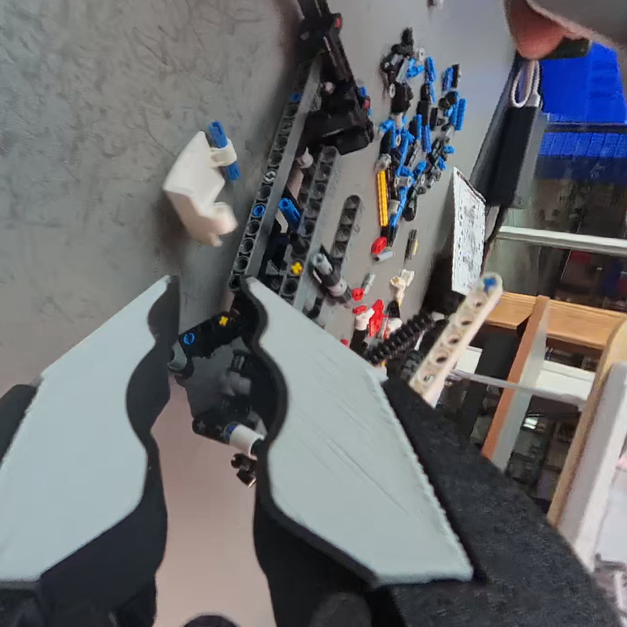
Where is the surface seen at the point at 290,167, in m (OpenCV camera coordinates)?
(-0.011, -0.062, 0.218)

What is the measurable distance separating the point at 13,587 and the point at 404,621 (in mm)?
47

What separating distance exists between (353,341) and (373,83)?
0.163m

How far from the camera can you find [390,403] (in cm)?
9.4

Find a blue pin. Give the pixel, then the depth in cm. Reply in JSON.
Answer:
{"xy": [218, 135], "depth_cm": 18.2}

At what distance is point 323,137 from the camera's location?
240 millimetres

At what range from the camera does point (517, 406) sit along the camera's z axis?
6.154ft

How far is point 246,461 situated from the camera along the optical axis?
0.166 metres

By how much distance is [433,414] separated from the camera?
93 mm

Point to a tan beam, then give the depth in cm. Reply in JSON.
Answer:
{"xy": [451, 336], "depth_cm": 19.4}

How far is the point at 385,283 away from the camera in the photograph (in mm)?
398

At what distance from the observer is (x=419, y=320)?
0.187 m

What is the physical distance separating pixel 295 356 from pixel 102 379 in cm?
3.9

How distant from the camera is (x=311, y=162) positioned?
0.237 meters

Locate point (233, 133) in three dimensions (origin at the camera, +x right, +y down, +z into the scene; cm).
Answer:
(-3.3, -7.2, 20.3)

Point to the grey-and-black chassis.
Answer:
(290, 200)
